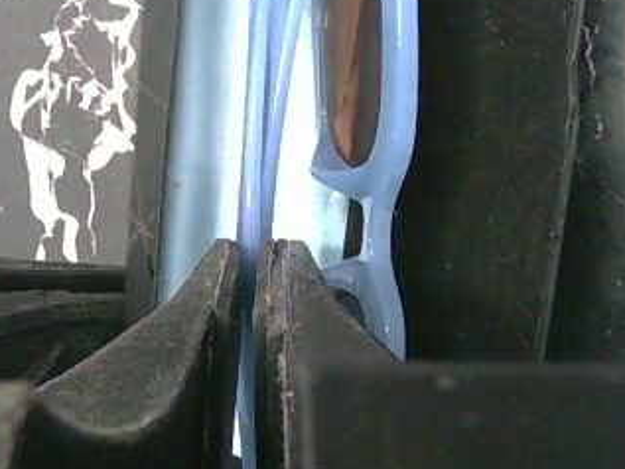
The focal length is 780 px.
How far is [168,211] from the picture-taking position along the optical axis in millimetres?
164

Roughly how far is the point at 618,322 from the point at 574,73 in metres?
0.050

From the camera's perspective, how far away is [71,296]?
0.184 metres

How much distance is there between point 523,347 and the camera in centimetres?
15.6

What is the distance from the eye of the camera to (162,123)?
6.23 inches

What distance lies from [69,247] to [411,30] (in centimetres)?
14.0

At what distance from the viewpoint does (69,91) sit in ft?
0.750

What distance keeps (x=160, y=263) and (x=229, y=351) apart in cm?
6.1

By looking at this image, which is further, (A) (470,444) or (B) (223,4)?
(B) (223,4)

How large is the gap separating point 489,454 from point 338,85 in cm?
12.2

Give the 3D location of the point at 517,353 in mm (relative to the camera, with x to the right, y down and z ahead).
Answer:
(41, 23, 157)

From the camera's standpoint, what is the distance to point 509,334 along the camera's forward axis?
0.515 feet

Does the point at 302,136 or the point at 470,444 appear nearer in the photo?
the point at 470,444

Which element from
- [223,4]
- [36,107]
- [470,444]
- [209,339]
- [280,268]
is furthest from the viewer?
[36,107]

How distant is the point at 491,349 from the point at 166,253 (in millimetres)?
70

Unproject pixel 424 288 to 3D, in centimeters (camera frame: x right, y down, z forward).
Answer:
(2.3, 1.1, 16.5)

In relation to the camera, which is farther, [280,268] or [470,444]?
[280,268]

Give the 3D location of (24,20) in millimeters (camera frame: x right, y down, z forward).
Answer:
(-90, -67, 236)

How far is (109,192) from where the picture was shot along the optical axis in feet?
0.737

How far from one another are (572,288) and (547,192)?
23 millimetres

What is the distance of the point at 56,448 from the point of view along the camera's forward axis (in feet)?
0.135

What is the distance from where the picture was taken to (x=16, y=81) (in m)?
0.241

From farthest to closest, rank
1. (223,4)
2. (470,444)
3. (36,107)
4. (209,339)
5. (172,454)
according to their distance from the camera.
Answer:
1. (36,107)
2. (223,4)
3. (209,339)
4. (172,454)
5. (470,444)
